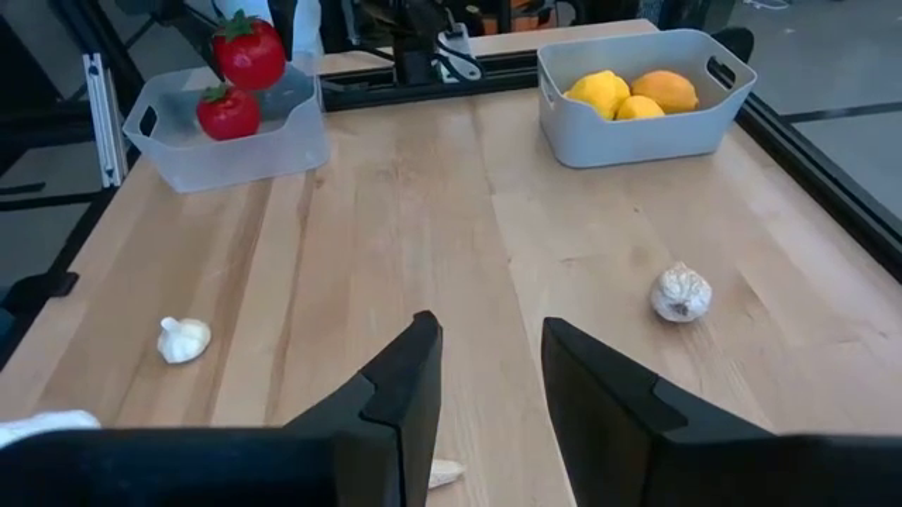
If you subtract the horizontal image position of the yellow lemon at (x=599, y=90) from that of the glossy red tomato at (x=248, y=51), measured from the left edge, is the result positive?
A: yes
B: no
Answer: B: no
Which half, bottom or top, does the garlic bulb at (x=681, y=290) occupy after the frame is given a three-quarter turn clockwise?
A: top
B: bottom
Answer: A: top
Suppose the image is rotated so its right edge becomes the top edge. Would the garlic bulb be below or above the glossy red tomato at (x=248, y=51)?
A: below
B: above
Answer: B: above
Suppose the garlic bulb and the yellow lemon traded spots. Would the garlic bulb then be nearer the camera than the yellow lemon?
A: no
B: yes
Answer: A: no
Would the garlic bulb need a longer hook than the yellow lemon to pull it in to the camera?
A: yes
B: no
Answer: B: no
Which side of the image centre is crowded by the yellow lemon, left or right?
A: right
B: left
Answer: A: right
